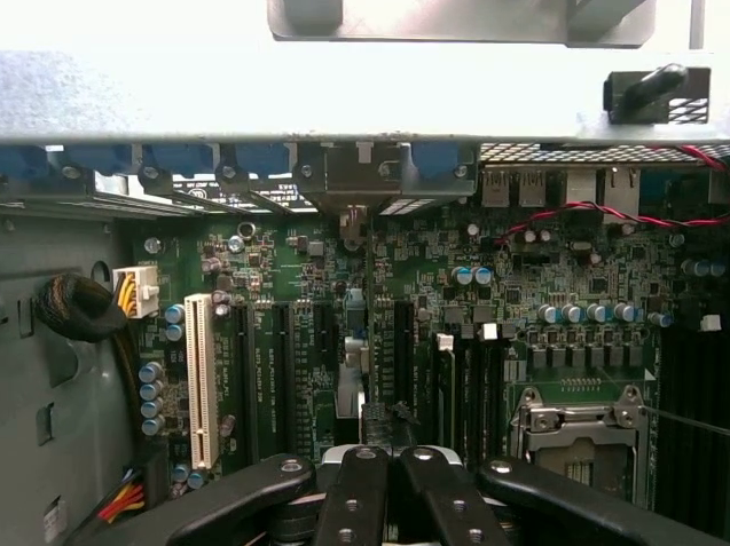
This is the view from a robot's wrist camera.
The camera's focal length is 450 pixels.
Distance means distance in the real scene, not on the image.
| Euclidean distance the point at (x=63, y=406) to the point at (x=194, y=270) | 0.08 m. |
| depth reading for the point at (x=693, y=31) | 0.25 m. |
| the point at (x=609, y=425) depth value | 0.24 m. |
